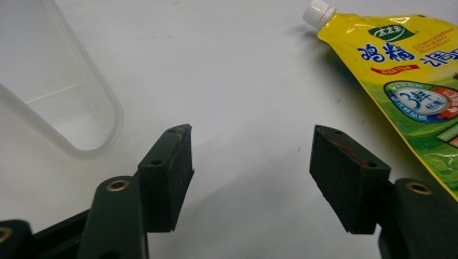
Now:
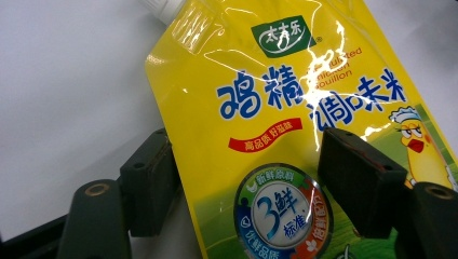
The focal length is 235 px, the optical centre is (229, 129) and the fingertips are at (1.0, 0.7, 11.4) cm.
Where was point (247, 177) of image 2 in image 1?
[388, 83]
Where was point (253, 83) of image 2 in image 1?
[377, 50]
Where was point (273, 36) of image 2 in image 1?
[383, 32]
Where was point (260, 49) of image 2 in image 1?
[377, 38]
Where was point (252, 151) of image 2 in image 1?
[386, 74]
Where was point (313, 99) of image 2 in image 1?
[423, 56]
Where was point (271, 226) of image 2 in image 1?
[414, 105]
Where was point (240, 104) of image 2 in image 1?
[371, 56]
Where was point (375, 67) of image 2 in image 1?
out of view
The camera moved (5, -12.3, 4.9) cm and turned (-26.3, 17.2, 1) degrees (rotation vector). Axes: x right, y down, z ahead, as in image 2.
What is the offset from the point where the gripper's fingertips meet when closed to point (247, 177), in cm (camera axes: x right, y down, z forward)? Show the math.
Match in image 1: (388, 83)
Lens distortion: small
Corrected for the turn = (388, 83) rotated by (26.3, -17.2, -1) degrees = (319, -34)
Disparity in y = -34 - 177 = -211 px
Pixels from centre = -34 - 129 = -163 px
Depth = (focal length × move down - pixels from centre × move ahead) / disparity = (235 × (-12.3) - (-163) × 4.9) / (-211) = (-2890.5 - (-798.7)) / (-211) = -2091.8 / (-211) = 9.9 cm
Right of the camera = (x - centre x) × depth / focal length = (247 - 229) × 9.9 / 235 = 0.8 cm
Down from the camera = (y - centre y) × depth / focal length = (177 - 129) × 9.9 / 235 = 2.0 cm
From the fingertips = (right, down, depth) - fingertips = (0.8, 2.0, 9.9) - (1.0, 0.7, 11.4) = (-0.2, 1.3, -1.5) cm
Is that point where the fingertips would close? yes
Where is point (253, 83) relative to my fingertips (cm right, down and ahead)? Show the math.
Match in image 1: (377, 50)
Lens distortion: small
Corrected for the turn = (377, 50) rotated by (26.3, -17.2, -1) degrees = (317, -81)
Disparity in y = -81 - 83 = -164 px
Pixels from centre = -81 - 129 = -210 px
Depth = (focal length × move down - pixels from centre × move ahead) / disparity = (235 × (-12.3) - (-210) × 4.9) / (-164) = (-2890.5 - (-1029)) / (-164) = -1861.5 / (-164) = 11.4 cm
Right of the camera = (x - centre x) × depth / focal length = (253 - 229) × 11.4 / 235 = 1.2 cm
Down from the camera = (y - centre y) × depth / focal length = (83 - 129) × 11.4 / 235 = -2.2 cm
From the fingertips = (right, down, depth) - fingertips = (1.2, -2.2, 11.4) - (1.0, 0.7, 11.4) = (0.2, -2.9, 0.0) cm
Is that point where the fingertips would close? no
